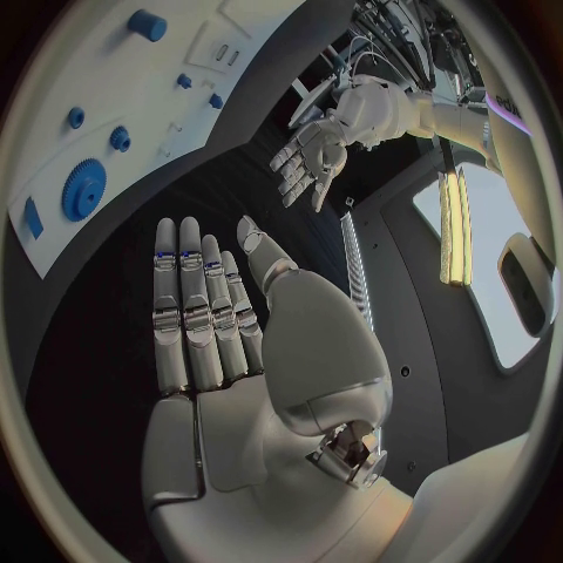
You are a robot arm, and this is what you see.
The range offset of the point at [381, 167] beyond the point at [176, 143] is 80.5 inches.
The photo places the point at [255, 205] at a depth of 44.8 inches.
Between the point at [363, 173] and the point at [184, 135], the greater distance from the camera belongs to the point at [363, 173].
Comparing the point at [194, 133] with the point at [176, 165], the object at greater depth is the point at [176, 165].
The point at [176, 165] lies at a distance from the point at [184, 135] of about 3.2 inches.
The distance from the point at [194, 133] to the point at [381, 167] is 128.2 inches.
